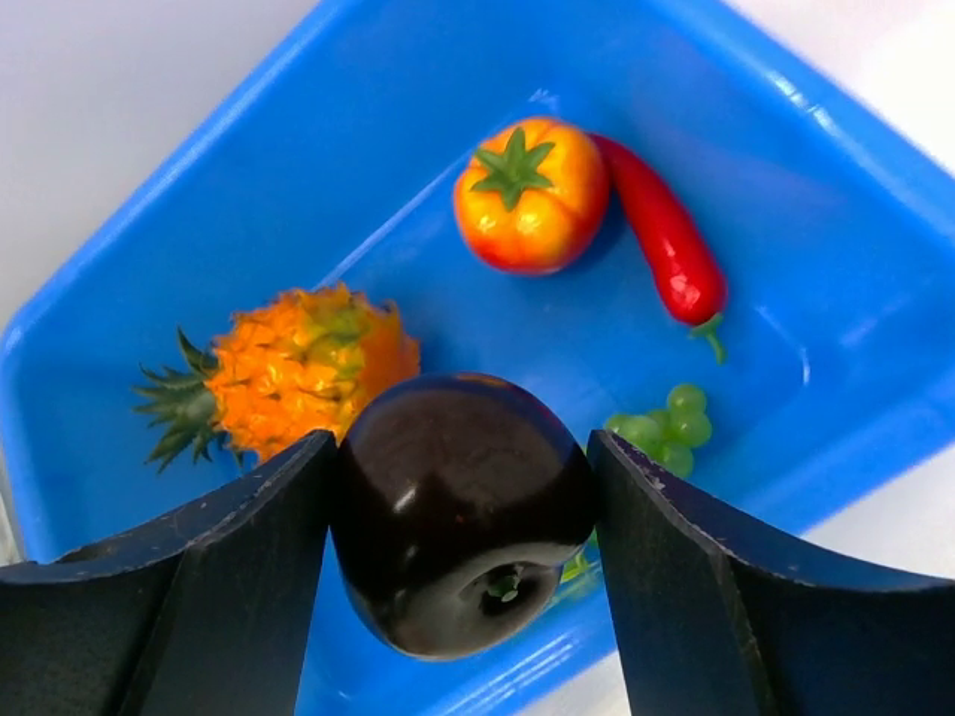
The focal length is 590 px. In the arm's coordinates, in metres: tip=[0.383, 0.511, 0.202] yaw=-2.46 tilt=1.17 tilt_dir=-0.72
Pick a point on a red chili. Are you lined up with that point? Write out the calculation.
Red chili: pixel (688, 276)
Spot straight below the gripper: (462, 442)
Gap right in the image ≈ 0.059 m
Gap up in the image ≈ 0.094 m
Image right, in the arm's axes = (cos(yaw), sin(yaw)) = (cos(-2.46), sin(-2.46)) = (-0.777, -0.630)
Image up, in the arm's axes = (-sin(yaw), cos(yaw)) = (0.630, -0.777)
Move = gap right · image right + gap up · image up = 0.059 · (-0.777, -0.630) + 0.094 · (0.630, -0.777) = (0.013, -0.110) m
Goal = tip + move = (0.383, 0.511) + (0.013, -0.110) = (0.396, 0.401) m
Length of the move = √(0.013² + (-0.110)²) = 0.111 m
Lined up (within 0.02 m)? 0.111 ≥ 0.02, so no
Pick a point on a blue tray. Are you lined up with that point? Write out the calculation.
Blue tray: pixel (317, 178)
Spot straight below the gripper: (462, 442)
Gap right in the image ≈ -0.137 m
Gap up in the image ≈ 0.173 m
Image right, in the arm's axes = (cos(yaw), sin(yaw)) = (cos(-2.46), sin(-2.46)) = (-0.777, -0.630)
Image up, in the arm's axes = (-sin(yaw), cos(yaw)) = (0.630, -0.777)
Move = gap right · image right + gap up · image up = -0.137 · (-0.777, -0.630) + 0.173 · (0.630, -0.777) = (0.215, -0.048) m
Goal = tip + move = (0.383, 0.511) + (0.215, -0.048) = (0.598, 0.463) m
Length of the move = √(0.215² + (-0.048)²) = 0.220 m
Lined up (within 0.02 m)? 0.220 ≥ 0.02, so no
